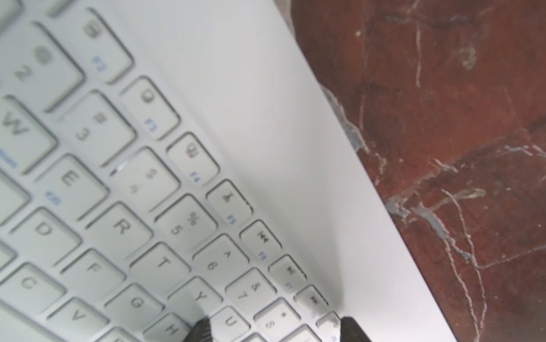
### Tell me how far into the scene the spot at pixel (289,259) sits, measured from the camera.
a: 0.09 m b: 0.14 m
a

### Please give distance of the spot at pixel (194,323) from the spot at pixel (203,82).
a: 0.13 m b: 0.08 m
b

### For this image, determine the depth of the spot at pixel (282,195).
a: 0.08 m b: 0.04 m c: 0.17 m
a

### Quick one: depth of the spot at pixel (285,311)?
a: 0.22 m b: 0.06 m c: 0.09 m d: 0.14 m
c

### how far apart the spot at pixel (285,311) and the spot at pixel (537,149)
a: 0.25 m b: 0.53 m c: 1.16 m d: 0.11 m
d

### the spot at pixel (537,149) vs the spot at pixel (203,82), which is further away
a: the spot at pixel (537,149) b: the spot at pixel (203,82)
a

### What distance is the spot at pixel (187,118) from the camera at?
a: 0.14 m b: 0.51 m c: 0.07 m d: 0.26 m
c

